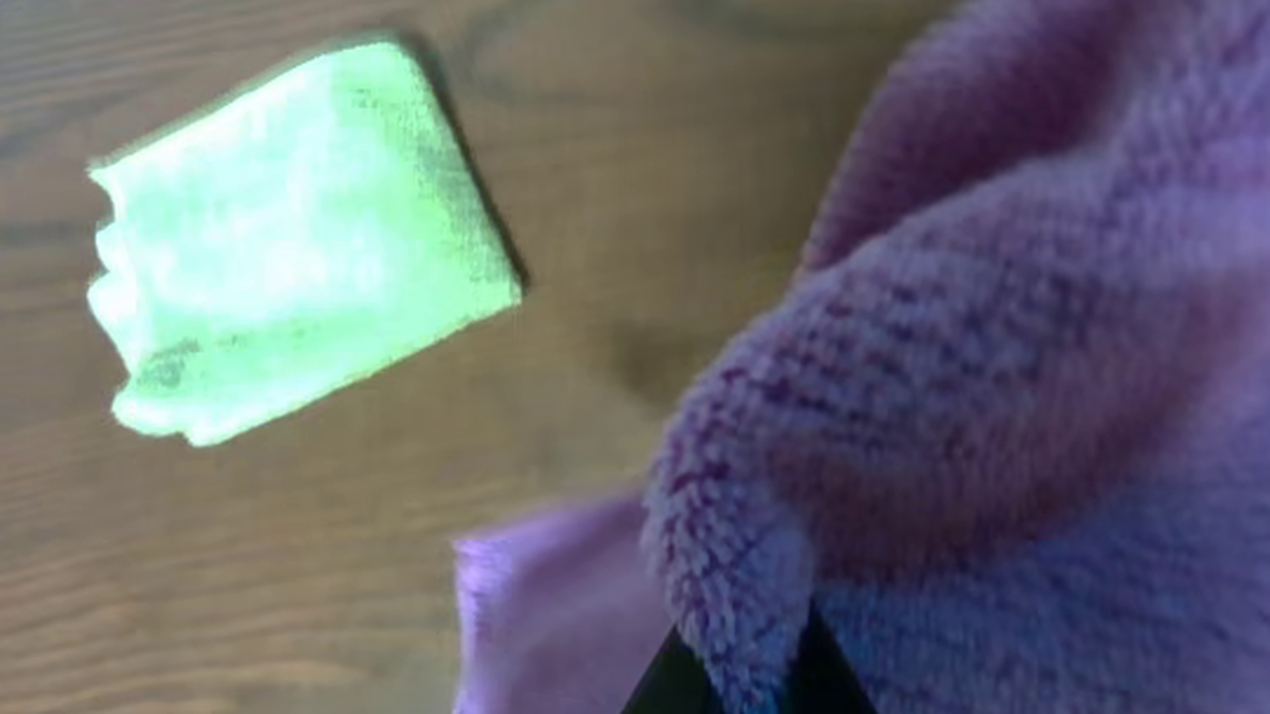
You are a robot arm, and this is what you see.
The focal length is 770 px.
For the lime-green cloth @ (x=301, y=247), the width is 16.3 cm.
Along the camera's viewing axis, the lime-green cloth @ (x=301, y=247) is 30.6 cm out.
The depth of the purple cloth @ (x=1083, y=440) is 14.8 cm.
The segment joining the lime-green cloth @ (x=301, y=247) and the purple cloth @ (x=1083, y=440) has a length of 29.8 cm.
